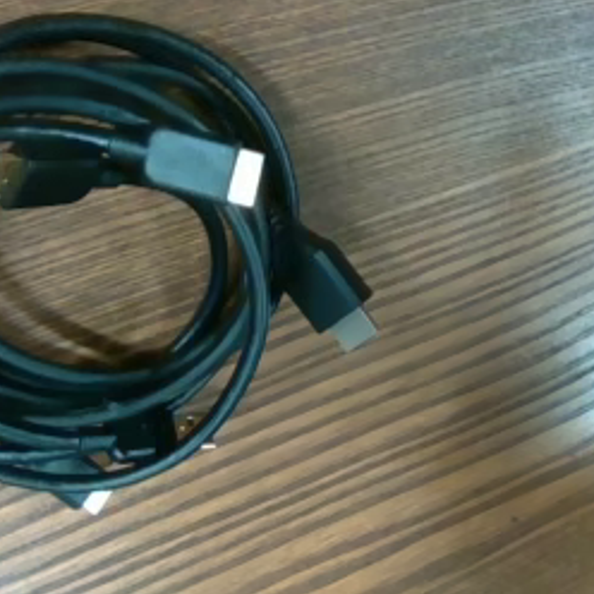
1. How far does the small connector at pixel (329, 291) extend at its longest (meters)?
0.036 m
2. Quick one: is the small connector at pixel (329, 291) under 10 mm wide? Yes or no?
No
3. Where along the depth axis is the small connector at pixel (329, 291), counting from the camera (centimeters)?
22.9 cm
